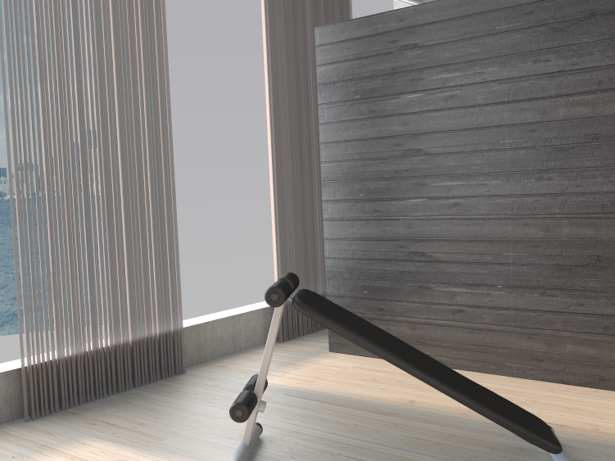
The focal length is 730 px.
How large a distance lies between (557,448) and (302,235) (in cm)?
292

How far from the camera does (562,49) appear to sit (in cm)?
382

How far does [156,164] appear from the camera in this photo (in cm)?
429

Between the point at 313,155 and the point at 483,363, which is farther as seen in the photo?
the point at 313,155

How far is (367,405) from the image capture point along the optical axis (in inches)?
145

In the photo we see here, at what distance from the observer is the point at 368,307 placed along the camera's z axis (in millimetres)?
4661

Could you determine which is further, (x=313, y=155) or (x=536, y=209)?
(x=313, y=155)

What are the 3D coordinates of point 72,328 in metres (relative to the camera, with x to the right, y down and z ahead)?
(-1.25, 0.52, 3.80)

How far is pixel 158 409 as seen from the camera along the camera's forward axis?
3.73 m

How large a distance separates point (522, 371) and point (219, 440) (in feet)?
5.87

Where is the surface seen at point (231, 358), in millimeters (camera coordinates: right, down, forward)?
(-505, 846, 4798)

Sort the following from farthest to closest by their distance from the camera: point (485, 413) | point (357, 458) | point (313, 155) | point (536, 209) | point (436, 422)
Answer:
1. point (313, 155)
2. point (536, 209)
3. point (436, 422)
4. point (357, 458)
5. point (485, 413)

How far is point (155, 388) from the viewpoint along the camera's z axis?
13.6 ft

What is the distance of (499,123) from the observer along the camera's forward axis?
4.05 metres

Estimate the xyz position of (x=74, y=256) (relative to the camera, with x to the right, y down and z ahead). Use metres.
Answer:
(-1.24, 0.14, 3.82)

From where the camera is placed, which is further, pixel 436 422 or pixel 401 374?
pixel 401 374

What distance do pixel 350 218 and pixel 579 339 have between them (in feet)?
5.02

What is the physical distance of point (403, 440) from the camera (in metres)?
3.18

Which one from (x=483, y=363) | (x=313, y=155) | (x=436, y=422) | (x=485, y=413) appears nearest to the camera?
(x=485, y=413)

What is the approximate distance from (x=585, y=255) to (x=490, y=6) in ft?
4.69

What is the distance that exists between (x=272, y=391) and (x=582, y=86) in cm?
228

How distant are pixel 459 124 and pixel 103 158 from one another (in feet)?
6.63

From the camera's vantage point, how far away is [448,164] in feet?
13.9
